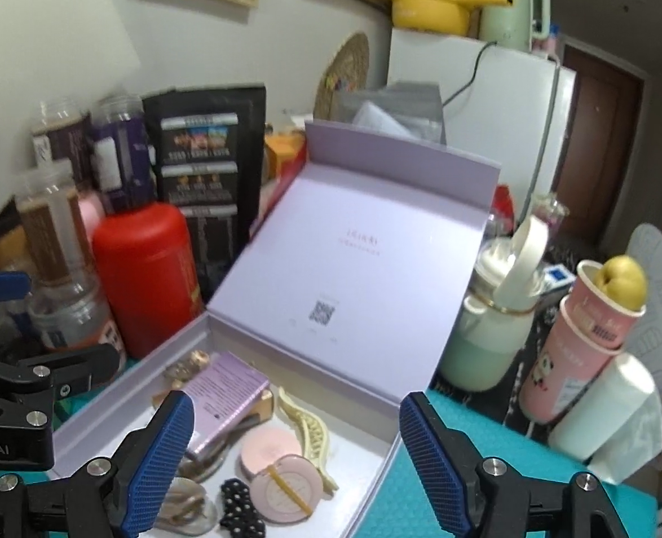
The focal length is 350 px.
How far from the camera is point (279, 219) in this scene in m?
0.37

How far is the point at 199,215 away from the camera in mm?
369

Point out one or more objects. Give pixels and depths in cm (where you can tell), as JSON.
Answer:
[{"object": "green kettle", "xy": [512, 10]}, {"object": "yellow pot", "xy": [427, 1]}, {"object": "round pink mirror", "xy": [292, 489]}, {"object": "yellow fruit", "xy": [622, 281]}, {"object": "mint bottle", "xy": [489, 345], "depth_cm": 31.0}, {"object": "white fridge", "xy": [489, 103], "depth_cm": 75.5}]

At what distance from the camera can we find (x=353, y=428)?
295mm

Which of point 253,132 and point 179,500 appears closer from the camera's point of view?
point 179,500

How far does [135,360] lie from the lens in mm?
329

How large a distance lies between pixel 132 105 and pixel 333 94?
1.219 ft

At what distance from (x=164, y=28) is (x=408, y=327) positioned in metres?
0.53

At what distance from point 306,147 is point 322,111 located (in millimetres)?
205

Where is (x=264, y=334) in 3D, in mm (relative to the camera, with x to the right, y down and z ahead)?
(-60, 59, 307)

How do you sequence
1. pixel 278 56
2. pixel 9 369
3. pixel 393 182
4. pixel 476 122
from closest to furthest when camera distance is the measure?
pixel 9 369, pixel 393 182, pixel 278 56, pixel 476 122

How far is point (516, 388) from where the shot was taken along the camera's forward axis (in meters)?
0.37

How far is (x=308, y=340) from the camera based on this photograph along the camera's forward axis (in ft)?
0.98

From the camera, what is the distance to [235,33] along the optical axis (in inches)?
19.67

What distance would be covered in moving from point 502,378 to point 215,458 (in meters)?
0.34

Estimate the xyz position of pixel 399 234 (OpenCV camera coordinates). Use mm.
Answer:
(68, -35, 340)

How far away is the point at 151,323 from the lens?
1.003 ft

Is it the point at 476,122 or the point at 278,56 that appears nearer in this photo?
the point at 278,56
